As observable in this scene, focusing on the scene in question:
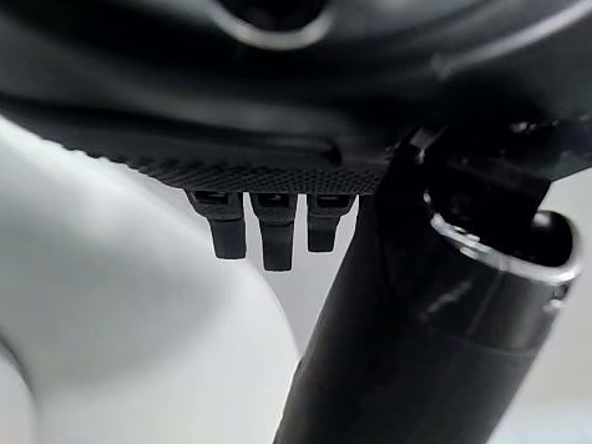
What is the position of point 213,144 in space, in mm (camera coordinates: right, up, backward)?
(-14, 13, -69)

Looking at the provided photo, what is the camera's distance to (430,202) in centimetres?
6.5

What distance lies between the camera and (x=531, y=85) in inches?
2.20

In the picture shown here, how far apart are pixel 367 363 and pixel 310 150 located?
4.2cm

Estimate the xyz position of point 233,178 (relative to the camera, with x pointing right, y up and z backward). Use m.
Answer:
(-0.013, 0.009, -0.085)

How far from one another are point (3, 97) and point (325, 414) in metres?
0.082

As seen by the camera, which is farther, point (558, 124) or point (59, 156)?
point (59, 156)

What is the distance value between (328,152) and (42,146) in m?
0.318

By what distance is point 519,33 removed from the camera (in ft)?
0.162

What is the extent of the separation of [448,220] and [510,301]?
1.7cm

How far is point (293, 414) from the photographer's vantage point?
0.090 meters

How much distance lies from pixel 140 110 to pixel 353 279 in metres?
0.048

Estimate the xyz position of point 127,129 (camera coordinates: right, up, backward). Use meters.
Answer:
(-0.028, 0.015, -0.066)

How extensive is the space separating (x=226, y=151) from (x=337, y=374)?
5.0cm

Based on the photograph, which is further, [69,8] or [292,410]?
[292,410]

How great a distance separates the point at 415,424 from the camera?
6.9 centimetres

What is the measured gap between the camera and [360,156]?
7.1 cm

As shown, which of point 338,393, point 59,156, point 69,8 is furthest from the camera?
point 59,156

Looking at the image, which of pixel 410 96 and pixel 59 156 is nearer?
pixel 410 96

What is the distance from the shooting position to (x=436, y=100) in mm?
57

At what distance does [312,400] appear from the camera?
84 millimetres

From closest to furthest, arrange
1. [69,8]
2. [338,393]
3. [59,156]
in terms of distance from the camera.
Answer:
[69,8]
[338,393]
[59,156]

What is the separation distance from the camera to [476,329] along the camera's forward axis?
2.41 inches
